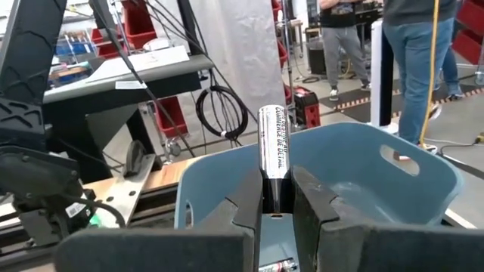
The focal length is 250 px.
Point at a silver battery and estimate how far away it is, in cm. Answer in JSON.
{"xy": [274, 165], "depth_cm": 10.5}
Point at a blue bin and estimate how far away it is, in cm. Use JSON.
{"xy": [397, 196], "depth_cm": 23.1}
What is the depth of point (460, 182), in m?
0.16
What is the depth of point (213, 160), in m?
0.26
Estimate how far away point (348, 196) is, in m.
0.28
